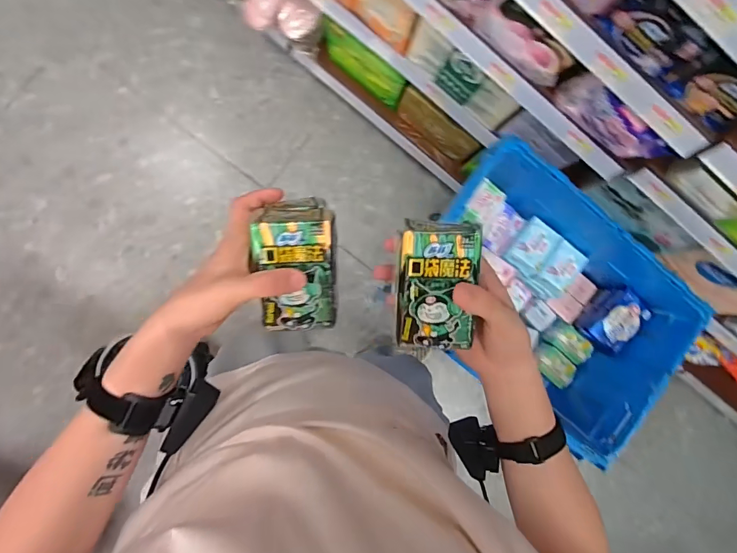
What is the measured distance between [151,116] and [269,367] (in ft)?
4.311

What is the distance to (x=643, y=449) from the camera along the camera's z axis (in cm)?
152.1

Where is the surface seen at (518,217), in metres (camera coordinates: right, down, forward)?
(0.365, -0.143, 0.982)

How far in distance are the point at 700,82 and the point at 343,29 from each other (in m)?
0.841

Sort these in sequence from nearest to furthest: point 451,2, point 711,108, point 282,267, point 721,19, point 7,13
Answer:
point 282,267
point 721,19
point 711,108
point 451,2
point 7,13

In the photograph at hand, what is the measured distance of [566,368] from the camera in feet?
3.380

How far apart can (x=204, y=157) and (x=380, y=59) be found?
70.0 cm

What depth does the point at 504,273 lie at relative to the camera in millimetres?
967

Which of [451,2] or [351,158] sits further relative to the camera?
[351,158]

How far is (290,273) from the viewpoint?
36.6cm

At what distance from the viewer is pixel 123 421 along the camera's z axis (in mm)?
379

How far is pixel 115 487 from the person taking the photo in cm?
39.7

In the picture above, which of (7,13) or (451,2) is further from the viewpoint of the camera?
(7,13)

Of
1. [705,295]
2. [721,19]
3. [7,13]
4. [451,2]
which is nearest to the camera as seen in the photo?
[721,19]

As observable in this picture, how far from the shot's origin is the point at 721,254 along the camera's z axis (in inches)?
31.55

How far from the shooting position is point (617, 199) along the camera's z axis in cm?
96.5

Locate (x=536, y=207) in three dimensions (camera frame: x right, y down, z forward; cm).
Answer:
(39.2, -16.2, 94.5)

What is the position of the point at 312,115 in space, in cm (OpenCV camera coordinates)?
(-19.1, -56.8, 146.6)

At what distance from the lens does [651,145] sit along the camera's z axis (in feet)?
2.300

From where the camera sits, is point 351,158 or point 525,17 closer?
point 525,17

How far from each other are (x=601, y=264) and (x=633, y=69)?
1.623 ft

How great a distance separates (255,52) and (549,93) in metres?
1.069

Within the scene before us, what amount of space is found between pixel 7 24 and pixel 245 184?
2.937ft
